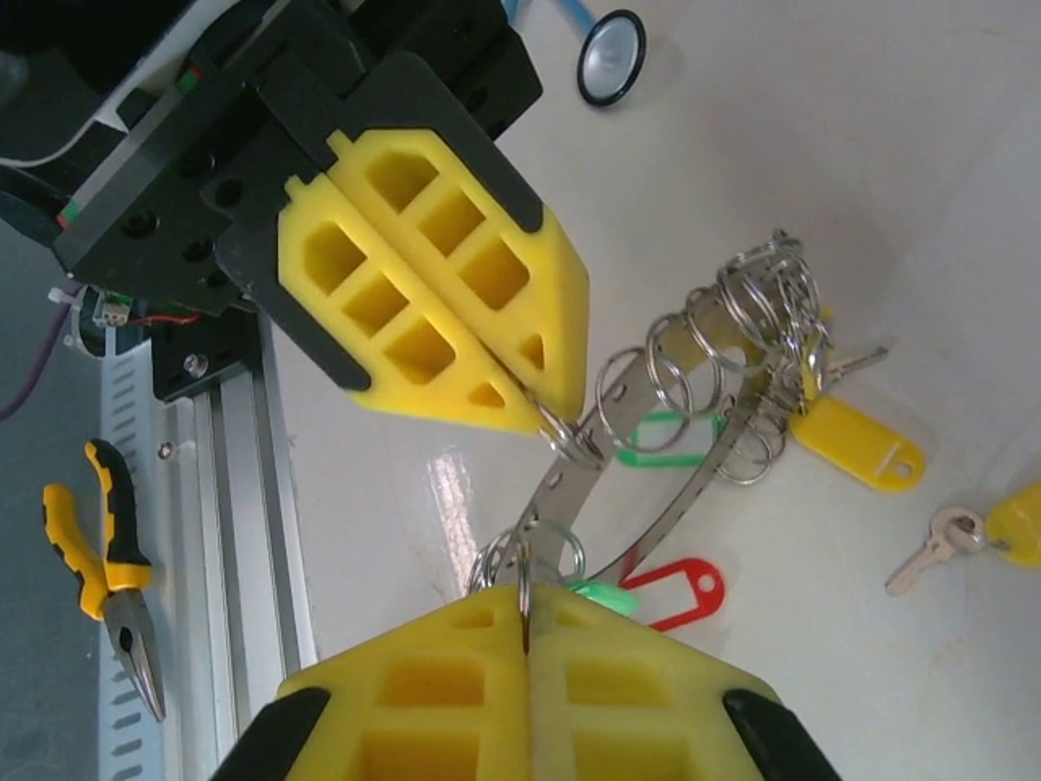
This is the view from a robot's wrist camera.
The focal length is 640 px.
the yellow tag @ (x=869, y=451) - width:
2.2 centimetres
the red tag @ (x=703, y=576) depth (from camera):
24.1 centimetres
